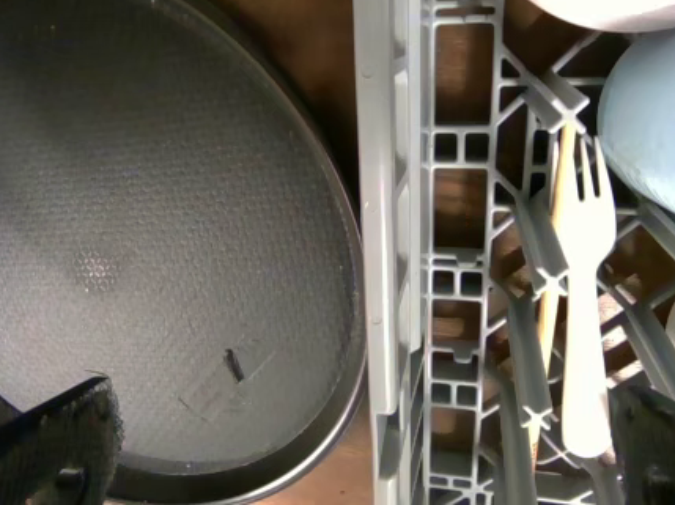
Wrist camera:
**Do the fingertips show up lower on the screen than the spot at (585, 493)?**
no

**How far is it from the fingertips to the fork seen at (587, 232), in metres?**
roughly 0.149 metres

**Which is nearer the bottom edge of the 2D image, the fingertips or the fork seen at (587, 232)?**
the fingertips

